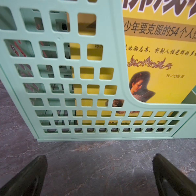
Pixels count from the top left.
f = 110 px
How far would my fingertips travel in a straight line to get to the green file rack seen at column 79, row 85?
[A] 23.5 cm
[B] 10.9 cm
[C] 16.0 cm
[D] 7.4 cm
D
